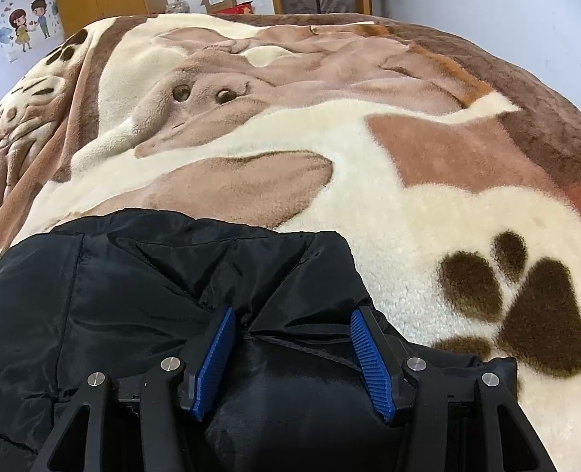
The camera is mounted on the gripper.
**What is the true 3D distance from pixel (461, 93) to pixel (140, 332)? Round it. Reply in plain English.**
~39cm

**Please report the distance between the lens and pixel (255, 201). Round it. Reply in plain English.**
19cm or so.

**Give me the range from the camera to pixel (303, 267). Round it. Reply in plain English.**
Its depth is about 13cm.

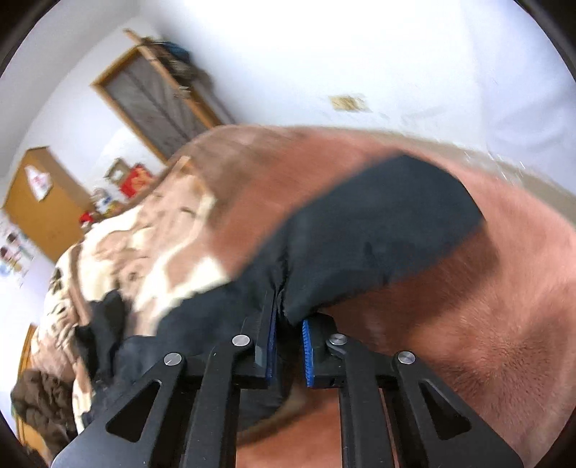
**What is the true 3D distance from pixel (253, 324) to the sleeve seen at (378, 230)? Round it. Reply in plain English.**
~11cm

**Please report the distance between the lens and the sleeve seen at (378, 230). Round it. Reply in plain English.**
15cm or so.

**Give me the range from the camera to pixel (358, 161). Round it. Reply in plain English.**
Its depth is about 23cm.

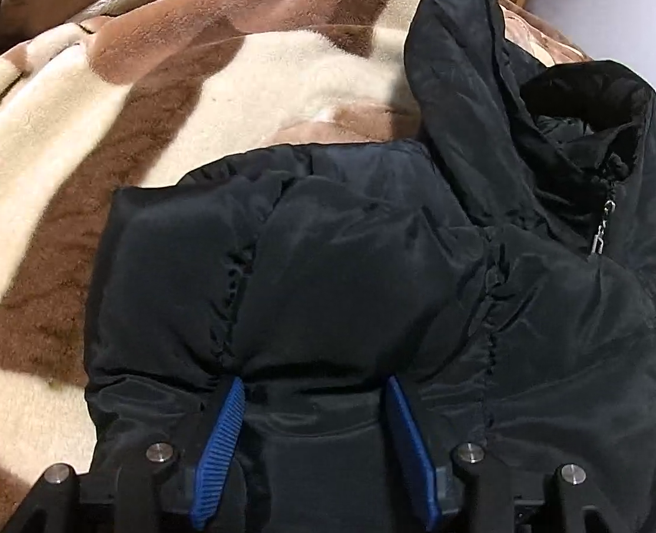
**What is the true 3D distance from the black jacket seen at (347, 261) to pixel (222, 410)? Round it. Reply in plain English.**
~6cm

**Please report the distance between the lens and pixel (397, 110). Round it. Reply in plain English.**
26cm or so.

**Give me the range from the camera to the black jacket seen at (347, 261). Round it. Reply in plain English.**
Its depth is about 11cm.

